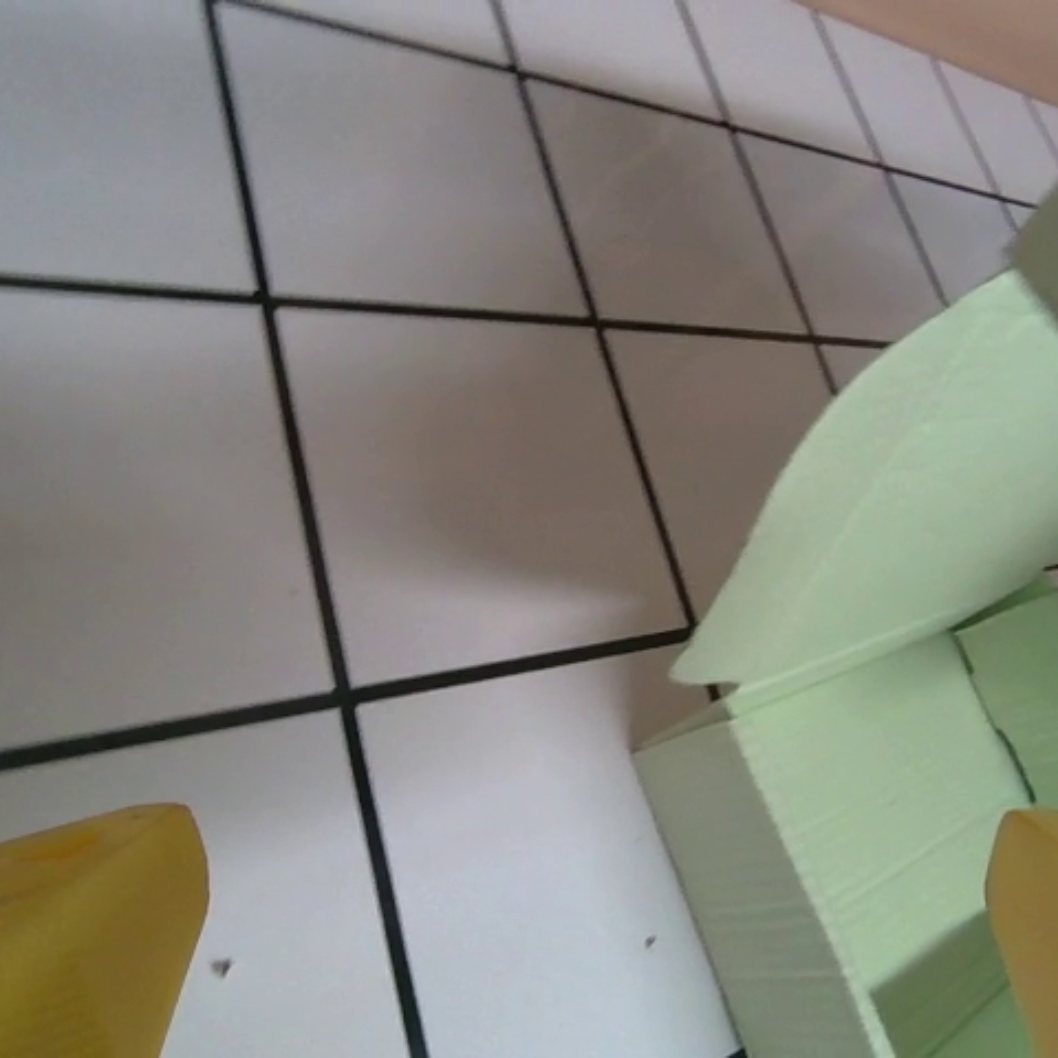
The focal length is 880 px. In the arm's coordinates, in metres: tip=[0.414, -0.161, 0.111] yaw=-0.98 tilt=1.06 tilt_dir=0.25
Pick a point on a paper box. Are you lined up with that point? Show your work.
Paper box: at (924, 693)
Spot straight below the gripper: (333, 919)
Gap right in the picture ≈ 0.182 m
Gap up in the picture ≈ 0.075 m
Picture right, in the arm's axes = (cos(yaw), sin(yaw)) = (cos(-0.98), sin(-0.98)) = (0.557, -0.830)
Picture up, in the arm's axes = (-sin(yaw), cos(yaw)) = (0.830, 0.557)
Move = gap right × picture right + gap up × picture up = 0.182 × (0.557, -0.830) + 0.075 × (0.830, 0.557) = (0.164, -0.109) m
Goal = tip + move = (0.414, -0.161) + (0.164, -0.109) = (0.578, -0.270) m
Distance to move = √(0.164² + (-0.109)²) = 0.197 m
Lined up (within 0.02 m)? 0.197 ≥ 0.02, so no
